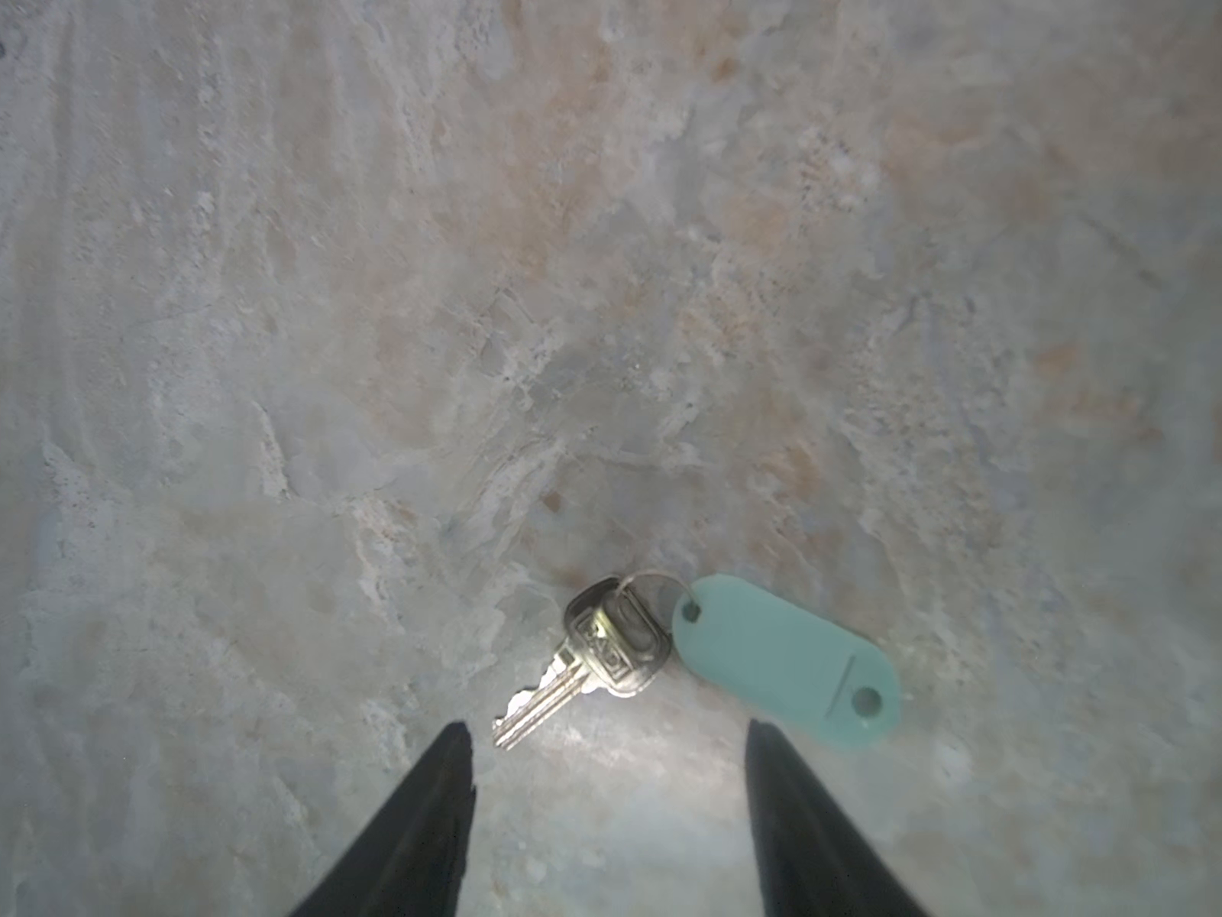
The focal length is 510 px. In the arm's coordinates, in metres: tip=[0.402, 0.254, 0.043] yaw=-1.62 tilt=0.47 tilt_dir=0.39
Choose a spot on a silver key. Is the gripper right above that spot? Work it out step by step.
Silver key: at (581, 662)
Spot straight below the gripper: (645, 678)
Gap right in the image ~ -0.016 m
Gap up in the image ~ 0.002 m
Image right, in the arm's axes = (cos(yaw), sin(yaw)) = (cos(-1.62), sin(-1.62)) = (-0.049, -0.999)
Image up, in the arm's axes = (-sin(yaw), cos(yaw)) = (0.999, -0.049)
Move = gap right * image right + gap up * image up = -0.016 * (-0.049, -0.999) + 0.002 * (0.999, -0.049) = (0.003, 0.016) m
Goal = tip + move = (0.402, 0.254) + (0.003, 0.016) = (0.405, 0.270) m
Length of the move = sqrt(0.003**2 + 0.016**2) = 0.016 m
Lined up (within 0.02 m)? 0.016 < 0.02, so yes
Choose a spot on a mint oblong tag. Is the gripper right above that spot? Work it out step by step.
Mint oblong tag: at (787, 662)
Spot straight below the gripper: (645, 678)
Gap right in the image ~ 0.033 m
Gap up in the image ~ 0.007 m
Image right, in the arm's axes = (cos(yaw), sin(yaw)) = (cos(-1.62), sin(-1.62)) = (-0.049, -0.999)
Image up, in the arm's axes = (-sin(yaw), cos(yaw)) = (0.999, -0.049)
Move = gap right * image right + gap up * image up = 0.033 * (-0.049, -0.999) + 0.007 * (0.999, -0.049) = (0.005, -0.033) m
Goal = tip + move = (0.402, 0.254) + (0.005, -0.033) = (0.407, 0.221) m
Length of the move = sqrt(0.005**2 + (-0.033)**2) = 0.033 m
Lined up (within 0.02 m)? 0.033 >= 0.02, so no
